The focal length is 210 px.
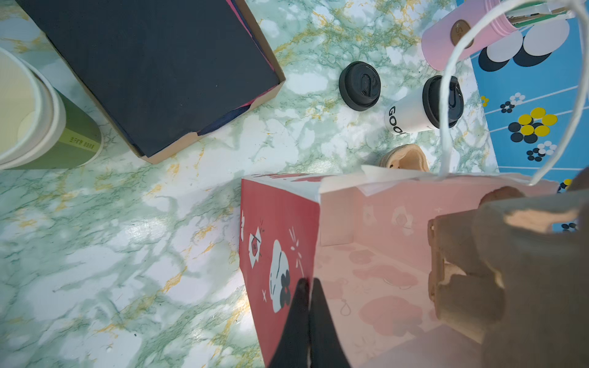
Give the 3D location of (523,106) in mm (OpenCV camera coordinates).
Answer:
(618, -174, 579)

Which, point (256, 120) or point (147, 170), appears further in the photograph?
point (256, 120)

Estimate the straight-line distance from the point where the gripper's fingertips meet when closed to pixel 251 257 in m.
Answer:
0.13

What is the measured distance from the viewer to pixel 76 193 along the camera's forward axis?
246mm

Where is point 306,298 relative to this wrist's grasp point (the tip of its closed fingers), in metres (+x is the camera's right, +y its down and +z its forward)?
(0.001, -0.005, -0.015)

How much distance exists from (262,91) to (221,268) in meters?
0.25

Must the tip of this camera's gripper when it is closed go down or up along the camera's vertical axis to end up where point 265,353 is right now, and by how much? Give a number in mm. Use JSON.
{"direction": "down", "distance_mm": 61}

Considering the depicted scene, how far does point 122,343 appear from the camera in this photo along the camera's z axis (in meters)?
0.25

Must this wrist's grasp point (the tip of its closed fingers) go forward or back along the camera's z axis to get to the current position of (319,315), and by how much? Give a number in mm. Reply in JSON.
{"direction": "back", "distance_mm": 24}

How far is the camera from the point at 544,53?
0.52 meters

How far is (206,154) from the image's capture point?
0.30 metres

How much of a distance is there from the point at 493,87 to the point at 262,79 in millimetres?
720

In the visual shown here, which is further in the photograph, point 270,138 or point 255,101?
point 270,138

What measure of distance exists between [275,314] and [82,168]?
294 mm

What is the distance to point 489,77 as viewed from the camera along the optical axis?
0.62 metres

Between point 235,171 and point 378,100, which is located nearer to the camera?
point 235,171

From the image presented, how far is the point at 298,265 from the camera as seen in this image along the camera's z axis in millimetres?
98

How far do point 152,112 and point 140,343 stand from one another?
27.0 cm

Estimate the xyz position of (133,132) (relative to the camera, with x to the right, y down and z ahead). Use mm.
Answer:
(-192, -43, 231)

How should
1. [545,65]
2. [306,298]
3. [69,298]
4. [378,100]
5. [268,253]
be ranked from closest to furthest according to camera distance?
[306,298]
[268,253]
[69,298]
[378,100]
[545,65]

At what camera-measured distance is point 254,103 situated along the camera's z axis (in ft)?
0.99

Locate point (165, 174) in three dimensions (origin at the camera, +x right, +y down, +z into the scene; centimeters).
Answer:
(-19.1, 0.2, 28.3)

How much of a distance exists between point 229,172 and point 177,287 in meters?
0.16

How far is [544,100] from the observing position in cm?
54.4

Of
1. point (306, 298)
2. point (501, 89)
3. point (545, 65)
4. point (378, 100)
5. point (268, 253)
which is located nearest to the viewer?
point (306, 298)

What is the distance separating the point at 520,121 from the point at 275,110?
0.71m

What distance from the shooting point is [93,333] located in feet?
0.80
